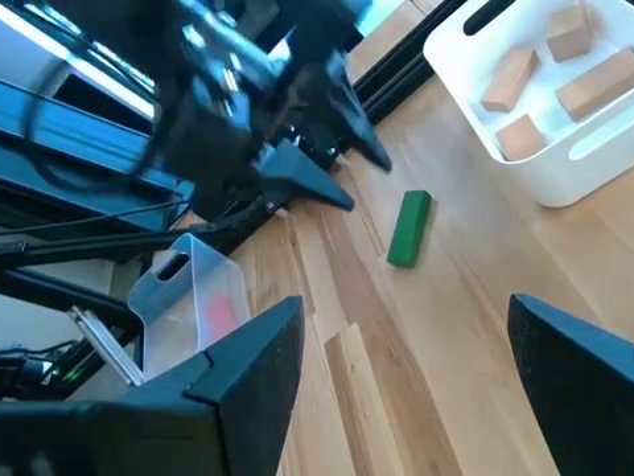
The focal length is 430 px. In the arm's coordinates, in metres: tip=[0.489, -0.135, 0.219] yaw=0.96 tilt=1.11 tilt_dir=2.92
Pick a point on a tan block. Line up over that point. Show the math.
Tan block: pixel (621, 72)
Going straight down, the gripper lands at: (612, 444)
Gap right in the image ≈ 0.091 m
Gap up in the image ≈ 0.253 m
Image right, in the arm's axes = (cos(yaw), sin(yaw)) = (cos(0.96), sin(0.96)) = (0.574, 0.819)
Image up, in the arm's axes = (-sin(yaw), cos(yaw)) = (-0.819, 0.574)
Move = gap right × image right + gap up × image up = 0.091 × (0.574, 0.819) + 0.253 × (-0.819, 0.574) = (-0.155, 0.220) m
Goal = tip + move = (0.489, -0.135) + (-0.155, 0.220) = (0.334, 0.085) m
Distance to move = √((-0.155)² + 0.220²) = 0.269 m
Lined up before the move (within 0.02 m)? 0.269 ≥ 0.02, so no
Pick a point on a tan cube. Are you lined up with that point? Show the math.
Tan cube: pixel (568, 35)
Going straight down, the gripper lands at: (612, 444)
Gap right in the image ≈ 0.068 m (measured parallel to the ground, though from here the point appears left of the landing spot)
Gap up in the image ≈ 0.311 m
Image right, in the arm's axes = (cos(yaw), sin(yaw)) = (cos(0.96), sin(0.96)) = (0.574, 0.819)
Image up, in the arm's axes = (-sin(yaw), cos(yaw)) = (-0.819, 0.574)
Move = gap right × image right + gap up × image up = 0.068 × (0.574, 0.819) + 0.311 × (-0.819, 0.574) = (-0.216, 0.234) m
Goal = tip + move = (0.489, -0.135) + (-0.216, 0.234) = (0.273, 0.099) m
Distance to move = √((-0.216)² + 0.234²) = 0.318 m
Lined up (within 0.02 m)? 0.318 ≥ 0.02, so no
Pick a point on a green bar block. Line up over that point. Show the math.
Green bar block: pixel (407, 238)
Going straight down, the gripper lands at: (612, 444)
Gap right in the image ≈ -0.119 m
Gap up in the image ≈ 0.185 m
Image right, in the arm's axes = (cos(yaw), sin(yaw)) = (cos(0.96), sin(0.96)) = (0.574, 0.819)
Image up, in the arm's axes = (-sin(yaw), cos(yaw)) = (-0.819, 0.574)
Move = gap right × image right + gap up × image up = -0.119 × (0.574, 0.819) + 0.185 × (-0.819, 0.574) = (-0.220, 0.009) m
Goal = tip + move = (0.489, -0.135) + (-0.220, 0.009) = (0.269, -0.126) m
Distance to move = √((-0.220)² + 0.009²) = 0.220 m
Lined up before the move (within 0.02 m)? 0.220 ≥ 0.02, so no
